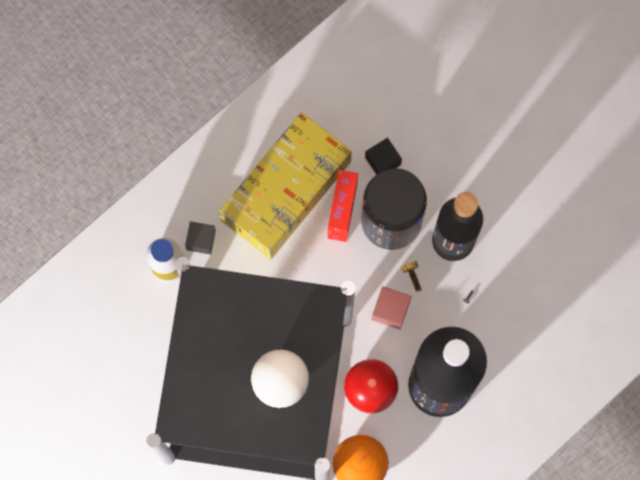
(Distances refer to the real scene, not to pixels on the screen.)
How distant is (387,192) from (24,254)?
116.0cm

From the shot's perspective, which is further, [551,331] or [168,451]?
[551,331]

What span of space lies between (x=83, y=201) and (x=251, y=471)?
3.455 ft

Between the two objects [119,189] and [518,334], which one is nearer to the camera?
[518,334]

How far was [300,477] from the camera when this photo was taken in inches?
99.25

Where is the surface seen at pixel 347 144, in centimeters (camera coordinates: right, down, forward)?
(3.9, -13.5, 262.5)

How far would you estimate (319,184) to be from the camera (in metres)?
2.544

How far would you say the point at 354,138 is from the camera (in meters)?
2.627

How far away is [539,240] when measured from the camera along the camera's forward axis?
2.597 metres

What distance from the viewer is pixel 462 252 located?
2535 millimetres

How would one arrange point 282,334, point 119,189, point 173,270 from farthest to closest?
point 119,189 → point 173,270 → point 282,334

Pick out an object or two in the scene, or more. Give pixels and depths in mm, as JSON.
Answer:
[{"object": "ball", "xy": [280, 378], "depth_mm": 2239}, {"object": "bottle", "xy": [164, 259], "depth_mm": 2477}]

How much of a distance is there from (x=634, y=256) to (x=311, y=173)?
0.466 metres

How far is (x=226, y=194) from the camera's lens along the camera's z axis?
2.610 metres

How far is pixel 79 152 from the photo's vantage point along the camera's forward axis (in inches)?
136.48

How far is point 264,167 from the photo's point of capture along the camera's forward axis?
2.549 m

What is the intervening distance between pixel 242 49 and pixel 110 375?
110.6 centimetres

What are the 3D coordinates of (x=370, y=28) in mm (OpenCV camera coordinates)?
(72, -302, 2660)
